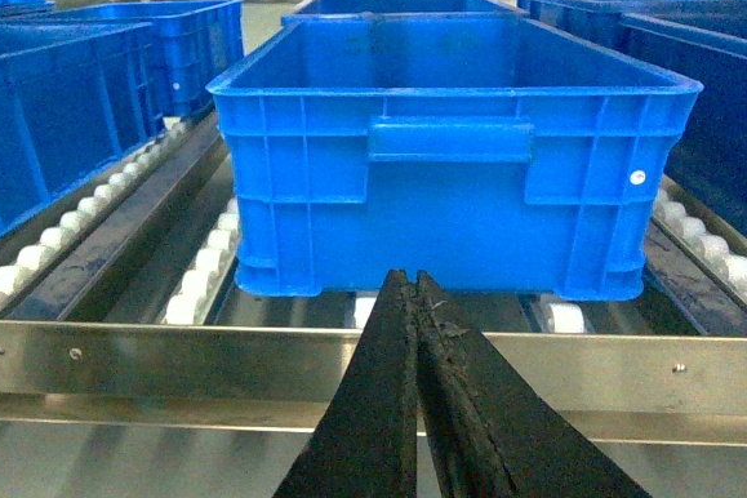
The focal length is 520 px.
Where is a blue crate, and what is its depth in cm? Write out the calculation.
Pixel: (467, 150)
Edge pixels: (231, 152), (665, 159)
Apparent size = √((665 - 231)² + (159 - 152)²) = 434 px
Real size ≈ 29.2 cm
Depth = focal length × real size / apparent size = 520 × 29.2 / 434 = 35.0 cm
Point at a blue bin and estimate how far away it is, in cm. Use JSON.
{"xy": [587, 14], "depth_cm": 76.2}
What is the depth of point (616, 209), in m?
0.36
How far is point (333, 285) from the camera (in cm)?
40.4
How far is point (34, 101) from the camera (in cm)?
52.9
